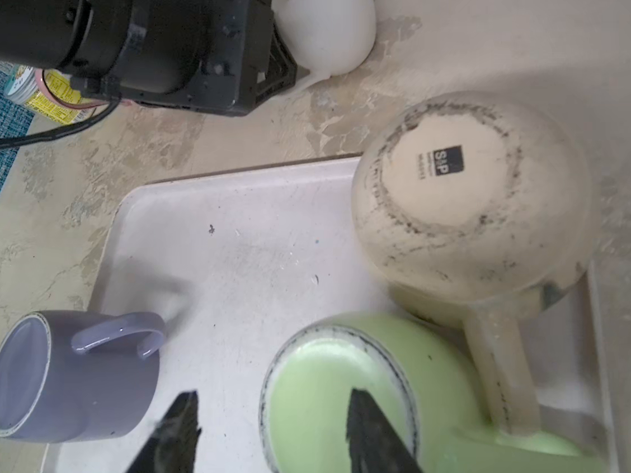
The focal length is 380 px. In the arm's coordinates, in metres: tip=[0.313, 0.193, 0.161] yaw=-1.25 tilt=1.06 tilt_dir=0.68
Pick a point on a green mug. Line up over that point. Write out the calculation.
Green mug: at (381, 354)
Going straight down, the gripper lands at: (332, 417)
Error right in the picture ≈ 0.019 m
Error up in the picture ≈ 0.017 m
Picture right, in the arm's axes = (cos(yaw), sin(yaw)) = (cos(-1.25), sin(-1.25)) = (0.315, -0.949)
Picture up, in the arm's axes = (-sin(yaw), cos(yaw)) = (0.949, 0.315)
Move = error right × picture right + error up × picture up = 0.019 × (0.315, -0.949) + 0.017 × (0.949, 0.315) = (0.022, -0.013) m
Goal = tip + move = (0.313, 0.193) + (0.022, -0.013) = (0.335, 0.180) m
Length of the move = √(0.022² + (-0.013)²) = 0.026 m
Lined up to begin with (within 0.02 m)? 0.026 ≥ 0.02, so no
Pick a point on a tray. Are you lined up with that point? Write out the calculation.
Tray: at (232, 252)
Going straight down, the gripper lands at: (332, 417)
Error right in the picture ≈ -0.121 m
Error up in the picture ≈ 0.112 m
Picture right, in the arm's axes = (cos(yaw), sin(yaw)) = (cos(-1.25), sin(-1.25)) = (0.315, -0.949)
Picture up, in the arm's axes = (-sin(yaw), cos(yaw)) = (0.949, 0.315)
Move = error right × picture right + error up × picture up = -0.121 × (0.315, -0.949) + 0.112 × (0.949, 0.315) = (0.068, 0.150) m
Goal = tip + move = (0.313, 0.193) + (0.068, 0.150) = (0.381, 0.343) m
Length of the move = √(0.068² + 0.150²) = 0.165 m
Lined up (within 0.02 m)? 0.165 ≥ 0.02, so no
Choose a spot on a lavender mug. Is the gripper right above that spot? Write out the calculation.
Lavender mug: at (75, 368)
Going straight down, the gripper lands at: (332, 417)
Error right in the picture ≈ -0.197 m
Error up in the picture ≈ 0.029 m
Picture right, in the arm's axes = (cos(yaw), sin(yaw)) = (cos(-1.25), sin(-1.25)) = (0.315, -0.949)
Picture up, in the arm's axes = (-sin(yaw), cos(yaw)) = (0.949, 0.315)
Move = error right × picture right + error up × picture up = -0.197 × (0.315, -0.949) + 0.029 × (0.949, 0.315) = (-0.035, 0.196) m
Goal = tip + move = (0.313, 0.193) + (-0.035, 0.196) = (0.278, 0.389) m
Length of the move = √((-0.035)² + 0.196²) = 0.199 m
Lined up (within 0.02 m)? 0.199 ≥ 0.02, so no
